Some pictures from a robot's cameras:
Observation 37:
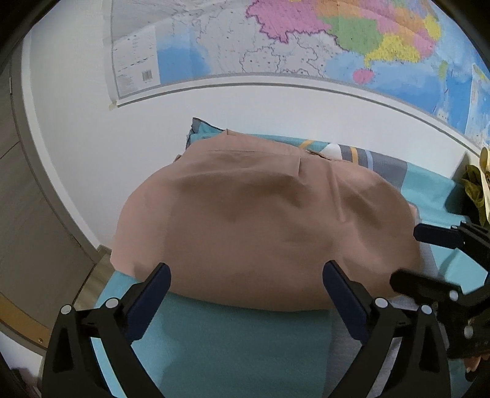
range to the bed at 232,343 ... 0.122 m
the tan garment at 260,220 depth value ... 0.169 m
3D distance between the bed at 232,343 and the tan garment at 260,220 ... 0.111 m
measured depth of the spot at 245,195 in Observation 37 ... 0.184 m
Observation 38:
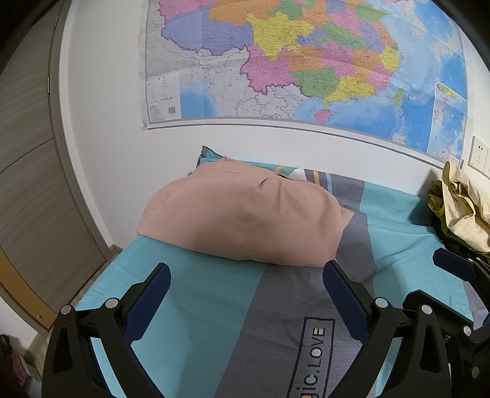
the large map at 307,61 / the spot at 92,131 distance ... 0.895 m
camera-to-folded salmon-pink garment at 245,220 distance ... 0.279 m
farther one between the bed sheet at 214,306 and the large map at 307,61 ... the large map
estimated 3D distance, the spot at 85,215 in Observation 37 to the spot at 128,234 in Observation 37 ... 0.974 m
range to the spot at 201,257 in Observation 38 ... 0.266 m
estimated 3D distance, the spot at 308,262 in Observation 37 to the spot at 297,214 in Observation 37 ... 0.047 m
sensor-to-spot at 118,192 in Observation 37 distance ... 0.537 m
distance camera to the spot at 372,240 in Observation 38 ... 0.277 m
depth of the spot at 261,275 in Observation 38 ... 0.237 m
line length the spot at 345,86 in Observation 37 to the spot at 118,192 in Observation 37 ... 0.687 m
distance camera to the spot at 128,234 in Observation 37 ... 0.189 m
